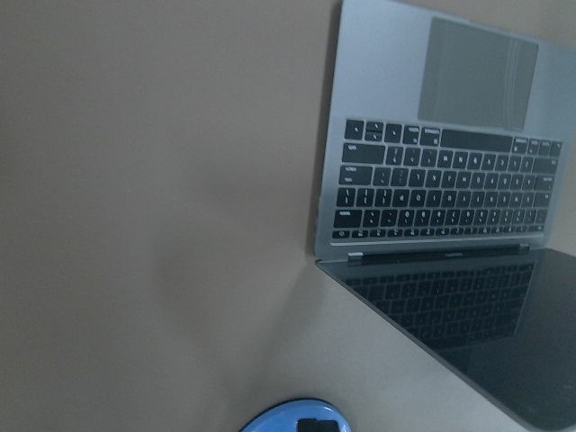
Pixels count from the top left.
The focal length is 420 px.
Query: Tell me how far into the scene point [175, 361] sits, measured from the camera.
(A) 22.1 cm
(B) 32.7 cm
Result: B
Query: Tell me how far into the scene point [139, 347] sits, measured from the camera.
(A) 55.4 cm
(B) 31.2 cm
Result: B
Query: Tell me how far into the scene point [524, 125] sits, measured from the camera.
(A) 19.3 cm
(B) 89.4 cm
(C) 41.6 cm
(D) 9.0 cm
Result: C
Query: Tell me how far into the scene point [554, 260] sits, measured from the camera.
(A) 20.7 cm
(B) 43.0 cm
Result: B
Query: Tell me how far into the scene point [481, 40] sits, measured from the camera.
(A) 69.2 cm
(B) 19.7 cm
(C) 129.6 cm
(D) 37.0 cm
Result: D
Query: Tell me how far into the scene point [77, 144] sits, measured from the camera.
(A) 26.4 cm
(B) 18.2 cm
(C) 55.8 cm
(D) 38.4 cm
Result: A
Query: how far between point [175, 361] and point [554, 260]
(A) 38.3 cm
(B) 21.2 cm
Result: A
